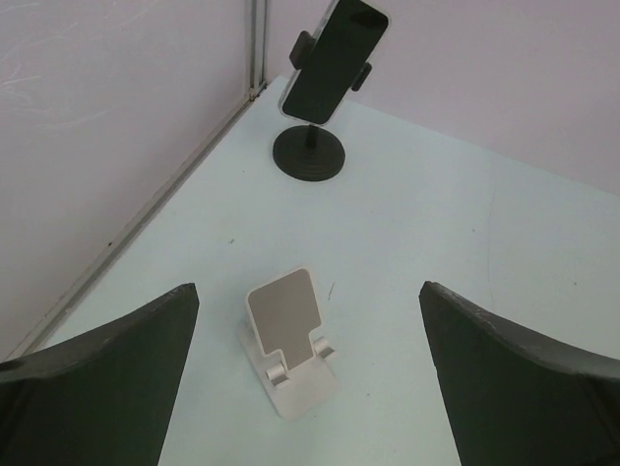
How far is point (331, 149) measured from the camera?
60.0 cm

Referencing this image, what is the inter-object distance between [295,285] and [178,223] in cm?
23.2

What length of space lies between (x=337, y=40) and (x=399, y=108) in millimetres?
305

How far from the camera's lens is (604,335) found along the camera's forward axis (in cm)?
47.8

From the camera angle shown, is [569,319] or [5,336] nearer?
[5,336]

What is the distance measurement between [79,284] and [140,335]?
0.450 meters

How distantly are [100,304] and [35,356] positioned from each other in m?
0.387

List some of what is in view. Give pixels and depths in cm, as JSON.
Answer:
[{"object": "small white folding phone stand", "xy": [288, 345], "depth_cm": 34.6}]

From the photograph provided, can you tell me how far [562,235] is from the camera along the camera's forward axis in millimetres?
573

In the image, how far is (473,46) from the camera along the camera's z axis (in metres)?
0.566

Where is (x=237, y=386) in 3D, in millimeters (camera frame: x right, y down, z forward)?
(-73, 155, 387)

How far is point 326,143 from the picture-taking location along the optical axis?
60.5 centimetres

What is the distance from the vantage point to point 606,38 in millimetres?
501

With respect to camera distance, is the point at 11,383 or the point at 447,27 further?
the point at 447,27

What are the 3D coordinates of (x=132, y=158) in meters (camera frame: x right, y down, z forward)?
(-0.230, -0.097, 0.498)

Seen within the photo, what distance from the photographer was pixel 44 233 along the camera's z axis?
1.334 ft

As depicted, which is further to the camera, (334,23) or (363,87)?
(363,87)

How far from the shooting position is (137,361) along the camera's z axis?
9.9cm
